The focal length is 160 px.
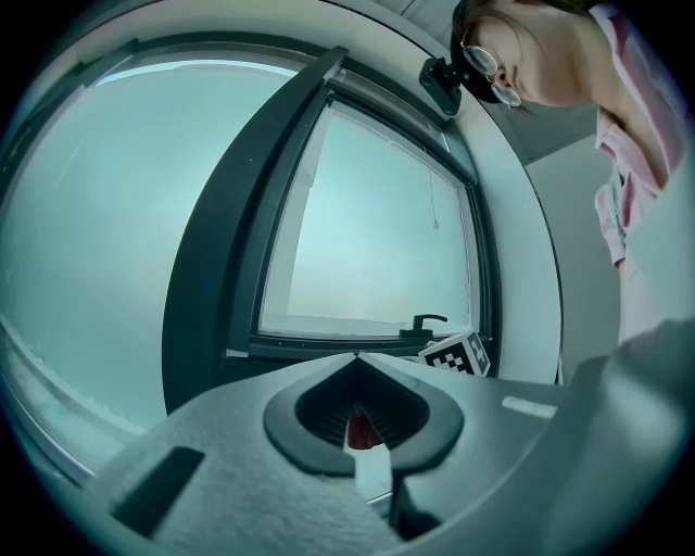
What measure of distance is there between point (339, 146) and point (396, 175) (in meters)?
0.225

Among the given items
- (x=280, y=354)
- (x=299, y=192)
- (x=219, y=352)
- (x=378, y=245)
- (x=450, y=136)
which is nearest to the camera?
(x=219, y=352)

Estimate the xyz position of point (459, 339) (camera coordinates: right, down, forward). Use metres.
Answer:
(0.134, 0.079, 0.174)

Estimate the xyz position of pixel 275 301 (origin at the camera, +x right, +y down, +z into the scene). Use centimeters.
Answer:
(-15.3, 5.1, 30.9)

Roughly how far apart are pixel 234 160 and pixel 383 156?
505mm

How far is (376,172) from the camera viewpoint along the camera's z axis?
0.484 metres

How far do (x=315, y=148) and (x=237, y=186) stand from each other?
312 mm

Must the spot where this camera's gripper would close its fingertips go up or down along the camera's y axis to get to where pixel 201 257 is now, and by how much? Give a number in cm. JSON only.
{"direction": "up", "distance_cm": 7.7}

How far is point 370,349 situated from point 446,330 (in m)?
0.372

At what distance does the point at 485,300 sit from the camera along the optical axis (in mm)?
570

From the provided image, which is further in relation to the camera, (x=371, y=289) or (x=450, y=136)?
(x=450, y=136)

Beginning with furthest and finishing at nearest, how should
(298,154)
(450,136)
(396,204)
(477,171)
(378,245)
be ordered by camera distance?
1. (450,136)
2. (477,171)
3. (396,204)
4. (378,245)
5. (298,154)

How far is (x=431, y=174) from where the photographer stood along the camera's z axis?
0.640 meters

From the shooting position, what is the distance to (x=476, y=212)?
65.6cm

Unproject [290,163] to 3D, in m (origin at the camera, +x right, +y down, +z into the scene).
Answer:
(-0.119, -0.220, 0.273)

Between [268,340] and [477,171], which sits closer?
[268,340]

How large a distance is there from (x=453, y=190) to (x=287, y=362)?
982 mm

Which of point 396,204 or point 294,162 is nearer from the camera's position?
point 294,162

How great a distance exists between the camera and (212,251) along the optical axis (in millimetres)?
178

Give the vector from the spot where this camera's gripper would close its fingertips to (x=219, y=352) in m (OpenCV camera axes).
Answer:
(-0.189, 0.052, 0.068)

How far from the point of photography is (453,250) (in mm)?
610

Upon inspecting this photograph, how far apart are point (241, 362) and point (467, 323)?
77.1 centimetres

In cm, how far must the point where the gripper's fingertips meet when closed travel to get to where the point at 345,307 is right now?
26.3

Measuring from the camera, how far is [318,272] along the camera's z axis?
1.172ft

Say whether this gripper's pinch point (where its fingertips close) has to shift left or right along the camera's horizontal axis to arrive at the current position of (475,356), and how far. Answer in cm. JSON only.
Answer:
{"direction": "right", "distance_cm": 14.4}

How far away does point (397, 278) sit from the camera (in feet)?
1.480

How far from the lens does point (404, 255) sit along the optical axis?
0.475m
